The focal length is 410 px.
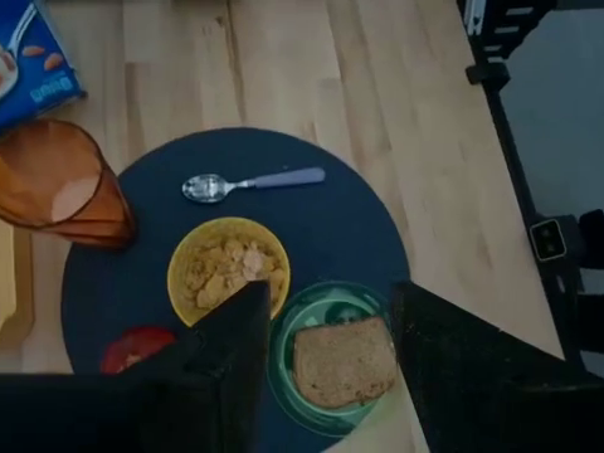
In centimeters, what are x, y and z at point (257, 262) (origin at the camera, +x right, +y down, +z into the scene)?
(-4.5, 3.6, 41.5)

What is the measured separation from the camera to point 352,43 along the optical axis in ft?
1.848

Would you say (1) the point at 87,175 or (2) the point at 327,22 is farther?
(2) the point at 327,22

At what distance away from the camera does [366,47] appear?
1.849 feet

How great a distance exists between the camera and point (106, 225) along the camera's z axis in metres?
0.361

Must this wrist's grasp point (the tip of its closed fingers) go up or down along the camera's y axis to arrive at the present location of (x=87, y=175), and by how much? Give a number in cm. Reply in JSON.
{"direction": "up", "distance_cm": 6.9}

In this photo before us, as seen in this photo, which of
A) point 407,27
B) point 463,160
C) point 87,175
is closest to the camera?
point 87,175

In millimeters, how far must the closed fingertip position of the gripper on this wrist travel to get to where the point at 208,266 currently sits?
326

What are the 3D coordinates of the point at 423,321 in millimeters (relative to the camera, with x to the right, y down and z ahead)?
(25, 20, 85)

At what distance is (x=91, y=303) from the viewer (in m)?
0.431

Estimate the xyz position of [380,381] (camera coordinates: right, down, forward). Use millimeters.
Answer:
(83, 164, 427)

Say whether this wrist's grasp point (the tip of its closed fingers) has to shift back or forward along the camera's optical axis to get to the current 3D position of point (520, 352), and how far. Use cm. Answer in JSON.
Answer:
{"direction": "back", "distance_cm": 4.3}

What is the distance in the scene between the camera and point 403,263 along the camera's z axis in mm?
477

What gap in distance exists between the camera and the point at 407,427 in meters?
0.430

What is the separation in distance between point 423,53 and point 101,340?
1.788 ft

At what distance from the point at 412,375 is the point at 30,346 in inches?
17.97

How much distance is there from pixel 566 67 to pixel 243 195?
5.685 ft

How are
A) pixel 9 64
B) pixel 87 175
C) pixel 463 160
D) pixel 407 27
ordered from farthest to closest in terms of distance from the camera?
pixel 407 27 > pixel 463 160 > pixel 9 64 > pixel 87 175

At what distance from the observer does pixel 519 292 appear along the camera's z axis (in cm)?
48.4

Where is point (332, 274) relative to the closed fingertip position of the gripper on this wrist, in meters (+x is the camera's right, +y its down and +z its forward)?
(0.025, 0.035, 0.356)

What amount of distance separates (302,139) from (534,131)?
4.481 ft

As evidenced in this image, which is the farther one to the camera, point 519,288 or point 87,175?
point 519,288

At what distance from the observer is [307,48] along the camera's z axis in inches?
21.79

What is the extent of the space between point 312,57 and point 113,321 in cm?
41.1

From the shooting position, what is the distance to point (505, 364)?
2.46 inches

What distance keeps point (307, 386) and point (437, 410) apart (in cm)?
36.4
